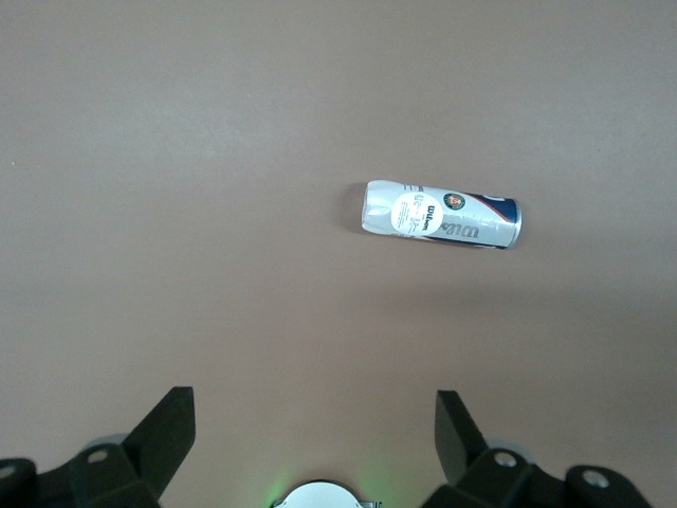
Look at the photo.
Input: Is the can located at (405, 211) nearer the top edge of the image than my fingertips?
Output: Yes.
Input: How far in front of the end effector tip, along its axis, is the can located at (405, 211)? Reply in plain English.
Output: The approach-axis offset between the TCP and the can is 396mm.
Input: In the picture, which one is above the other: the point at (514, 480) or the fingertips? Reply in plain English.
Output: The fingertips appear above the point at (514, 480) in the picture.
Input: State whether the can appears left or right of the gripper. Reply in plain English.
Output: With the gripper as reference, the can sits to the right.
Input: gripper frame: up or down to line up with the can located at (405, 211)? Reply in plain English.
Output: For pointing at the can located at (405, 211), the required vertical shift in the gripper's own frame is up.
